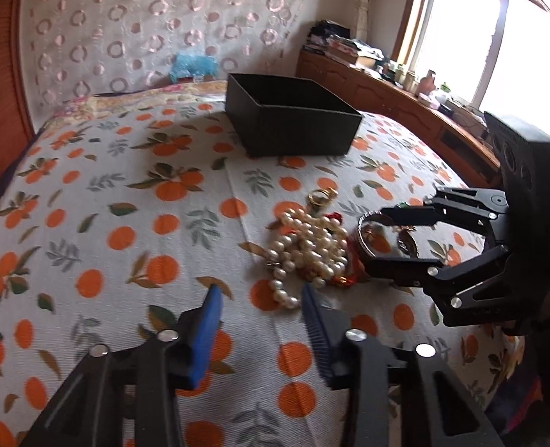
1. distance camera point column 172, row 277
13.5 cm
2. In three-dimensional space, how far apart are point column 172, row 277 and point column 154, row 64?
204.8 cm
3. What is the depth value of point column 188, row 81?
150.6 cm
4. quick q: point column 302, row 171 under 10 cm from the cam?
no
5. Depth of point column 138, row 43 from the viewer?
121.9 cm
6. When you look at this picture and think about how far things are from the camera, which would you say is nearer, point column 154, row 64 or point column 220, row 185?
point column 220, row 185
